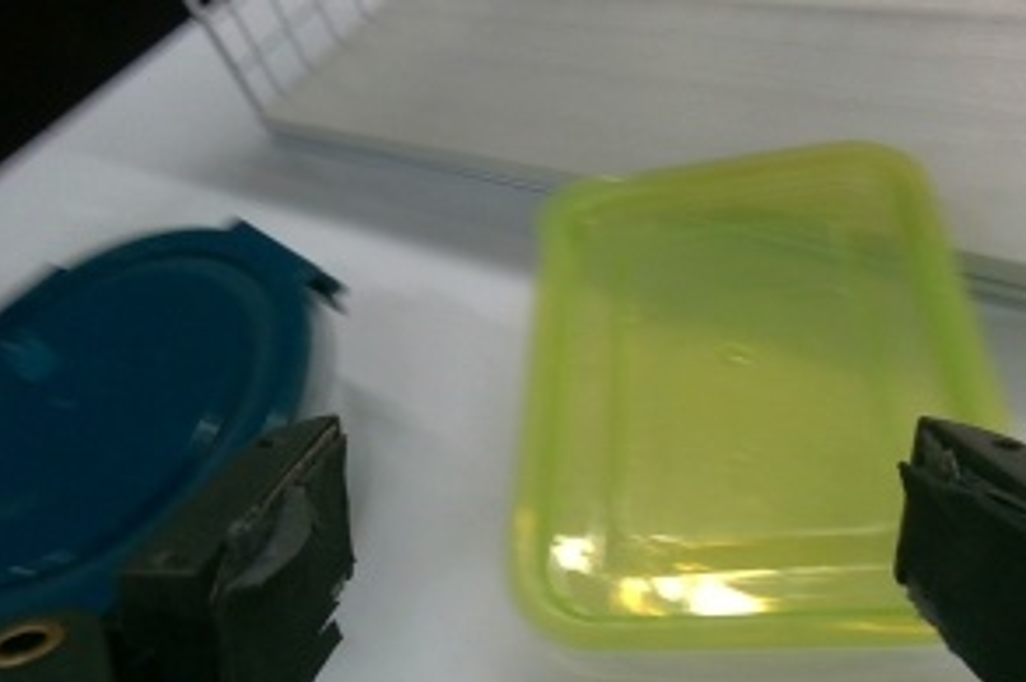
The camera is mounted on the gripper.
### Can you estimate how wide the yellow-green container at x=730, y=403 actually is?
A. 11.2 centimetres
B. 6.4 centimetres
A

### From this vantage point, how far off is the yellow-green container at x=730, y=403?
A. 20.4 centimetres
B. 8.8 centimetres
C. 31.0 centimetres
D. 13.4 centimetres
A

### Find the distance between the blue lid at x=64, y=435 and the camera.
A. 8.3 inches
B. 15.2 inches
A

